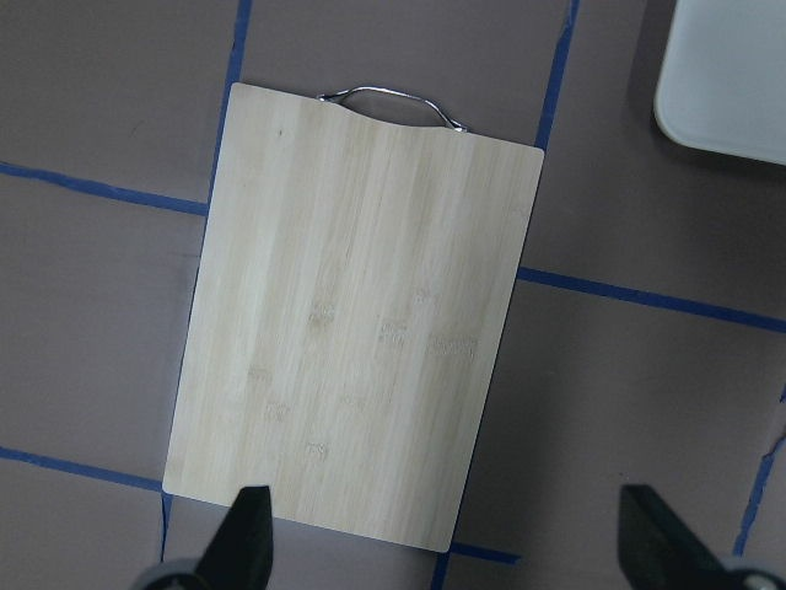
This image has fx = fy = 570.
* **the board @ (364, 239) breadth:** 241 mm.
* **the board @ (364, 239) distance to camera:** 439 mm.
